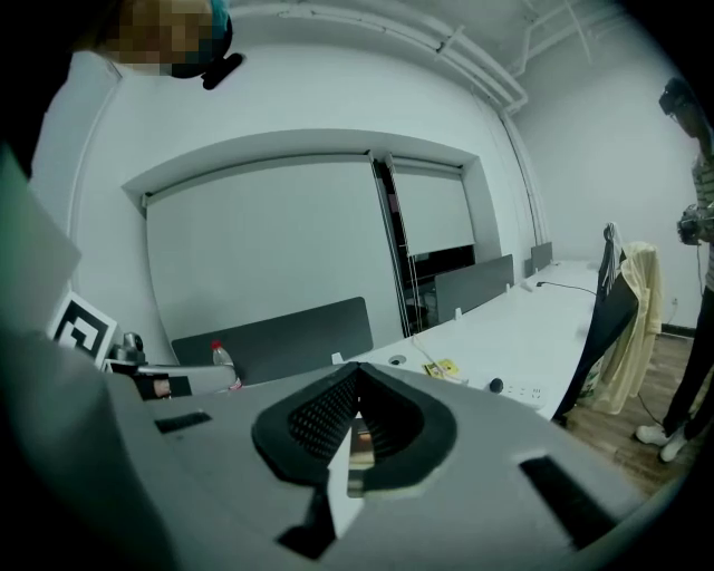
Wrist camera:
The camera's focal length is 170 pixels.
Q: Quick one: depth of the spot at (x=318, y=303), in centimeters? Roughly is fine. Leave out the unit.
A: 77
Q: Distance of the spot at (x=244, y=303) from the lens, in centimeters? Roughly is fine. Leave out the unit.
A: 67
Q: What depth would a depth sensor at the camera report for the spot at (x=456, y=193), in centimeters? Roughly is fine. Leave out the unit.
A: 112
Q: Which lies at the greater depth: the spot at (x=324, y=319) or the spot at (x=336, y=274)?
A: spot at (x=336, y=274)
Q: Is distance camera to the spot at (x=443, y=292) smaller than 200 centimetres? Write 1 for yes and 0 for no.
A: 1
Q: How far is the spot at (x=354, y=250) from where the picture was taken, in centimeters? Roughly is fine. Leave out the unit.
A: 82
